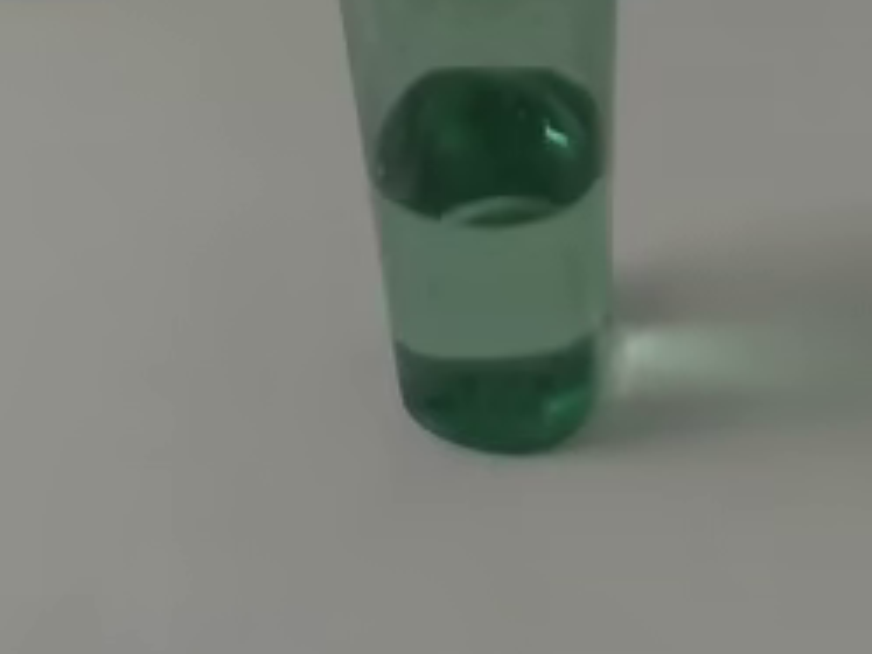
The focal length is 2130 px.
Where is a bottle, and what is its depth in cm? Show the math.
Location: (485, 64)
Opposite edges: (348, 38), (614, 38)
Size in pixels = 614 - 348 = 266 px
Actual size: about 6.3 cm
Distance from the camera = focal length * actual size / size in pixels = 2130 * 6.3 / 266 = 50.4 cm
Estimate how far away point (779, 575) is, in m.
0.557
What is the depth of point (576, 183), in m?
0.528
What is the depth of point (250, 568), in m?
0.561
